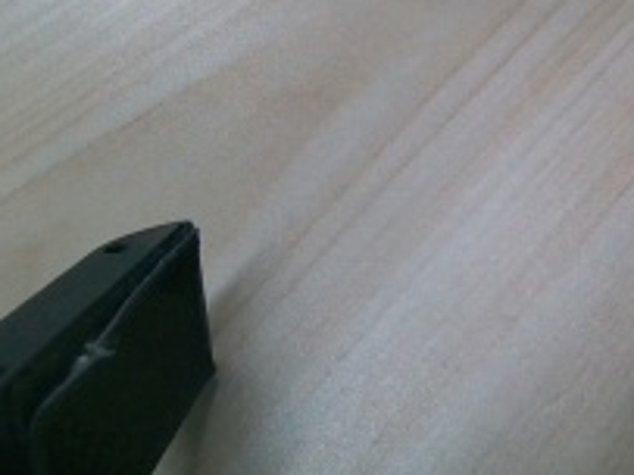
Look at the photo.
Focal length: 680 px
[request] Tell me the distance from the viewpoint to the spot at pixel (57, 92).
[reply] 5.5 inches
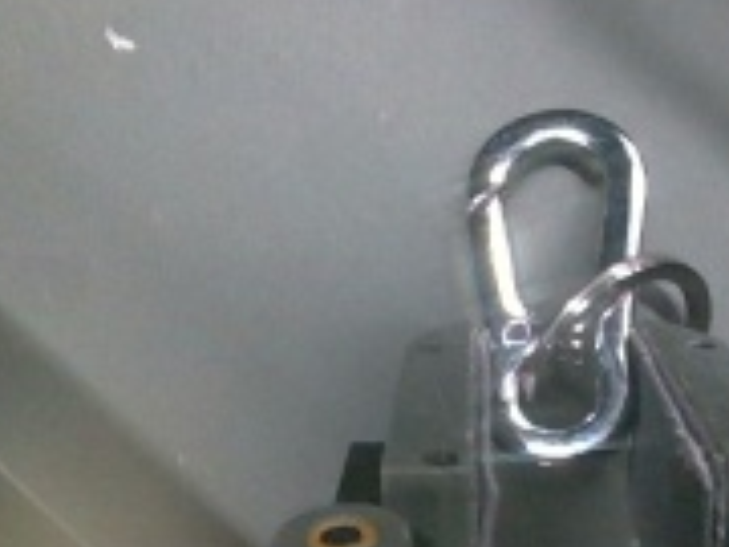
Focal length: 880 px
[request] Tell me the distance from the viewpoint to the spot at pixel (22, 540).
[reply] 4.9 inches
